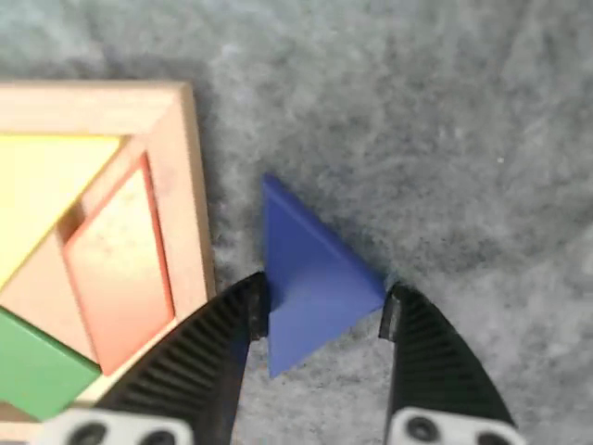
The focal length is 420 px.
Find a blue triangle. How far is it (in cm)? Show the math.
Location: (324, 287)
Opposite edges: (266, 275), (373, 271)
Size in the image = sqrt((373 - 266)^2 + (275 - 271)^2) = 107 px
Actual size: about 3.0 cm
Depth = focal length * actual size / size in the image = 420 * 3.0 / 107 = 11.8 cm
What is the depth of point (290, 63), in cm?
9.7
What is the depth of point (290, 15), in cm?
9.2
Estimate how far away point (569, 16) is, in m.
0.089
